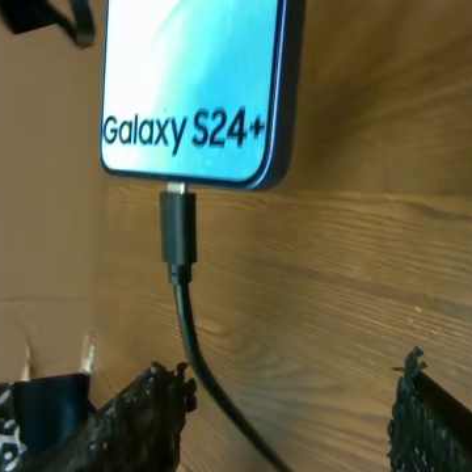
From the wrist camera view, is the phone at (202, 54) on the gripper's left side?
Yes.
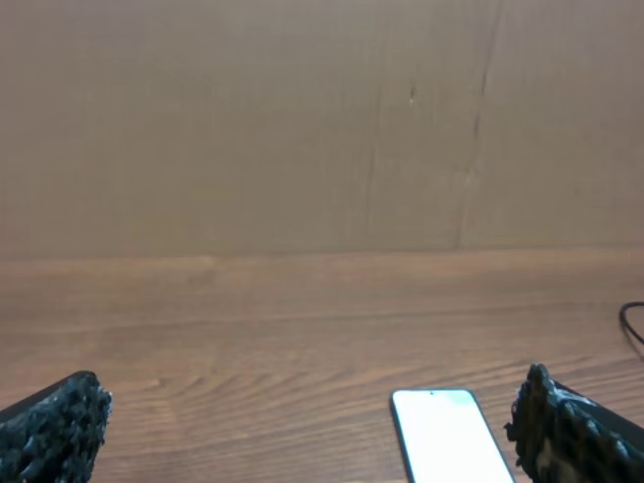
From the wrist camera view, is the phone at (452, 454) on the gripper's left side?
No.
